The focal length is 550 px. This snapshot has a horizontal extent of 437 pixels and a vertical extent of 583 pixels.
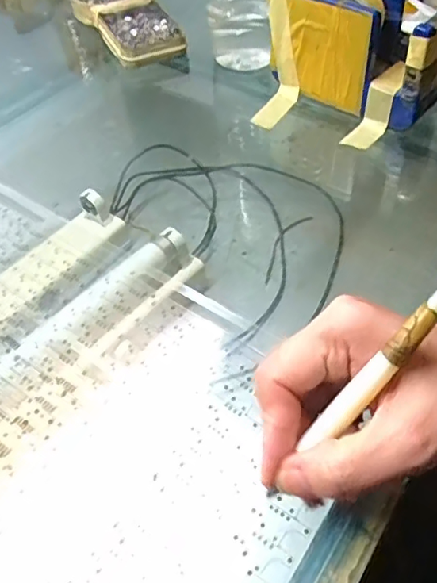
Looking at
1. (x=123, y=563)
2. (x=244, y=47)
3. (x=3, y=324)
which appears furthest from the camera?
(x=244, y=47)

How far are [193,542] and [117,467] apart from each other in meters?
0.05

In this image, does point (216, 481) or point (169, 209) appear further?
point (169, 209)

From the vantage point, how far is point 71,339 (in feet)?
0.99

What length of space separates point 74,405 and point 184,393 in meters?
0.05

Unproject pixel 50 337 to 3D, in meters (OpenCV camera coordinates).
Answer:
(-0.088, 0.023, 0.303)

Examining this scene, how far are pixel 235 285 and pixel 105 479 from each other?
1.015 ft

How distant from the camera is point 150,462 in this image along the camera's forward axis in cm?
25.2

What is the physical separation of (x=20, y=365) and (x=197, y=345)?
9.0 centimetres

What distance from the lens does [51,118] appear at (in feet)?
2.54

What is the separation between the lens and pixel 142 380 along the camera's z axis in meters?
0.28

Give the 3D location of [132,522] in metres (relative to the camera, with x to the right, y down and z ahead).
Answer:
(-0.034, 0.094, 0.238)

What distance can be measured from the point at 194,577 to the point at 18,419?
11.1cm

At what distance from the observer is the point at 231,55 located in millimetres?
478

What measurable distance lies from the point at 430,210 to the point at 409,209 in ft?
0.09

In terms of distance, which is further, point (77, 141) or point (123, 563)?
point (77, 141)

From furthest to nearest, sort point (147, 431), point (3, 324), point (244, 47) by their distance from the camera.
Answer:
point (244, 47), point (3, 324), point (147, 431)

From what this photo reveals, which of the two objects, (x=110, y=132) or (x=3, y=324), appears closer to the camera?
(x=3, y=324)

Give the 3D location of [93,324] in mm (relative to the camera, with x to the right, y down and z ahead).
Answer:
(-66, 17, 305)

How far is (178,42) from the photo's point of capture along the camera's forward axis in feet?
1.60

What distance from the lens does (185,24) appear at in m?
0.74

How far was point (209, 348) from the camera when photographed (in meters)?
0.29

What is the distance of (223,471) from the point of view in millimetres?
248
